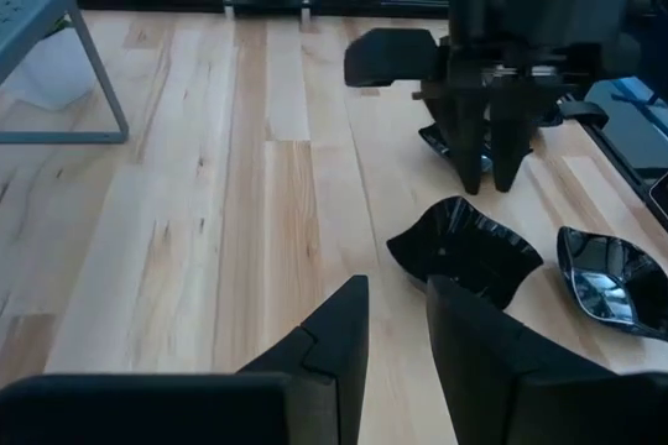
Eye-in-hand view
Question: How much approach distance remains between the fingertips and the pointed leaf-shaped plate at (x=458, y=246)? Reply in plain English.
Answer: About 7.7 in, forward only.

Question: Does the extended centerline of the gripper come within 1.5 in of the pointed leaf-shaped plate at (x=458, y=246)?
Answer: No

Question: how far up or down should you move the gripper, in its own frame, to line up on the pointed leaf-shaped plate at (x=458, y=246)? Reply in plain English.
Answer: Shift 2.7 in down.

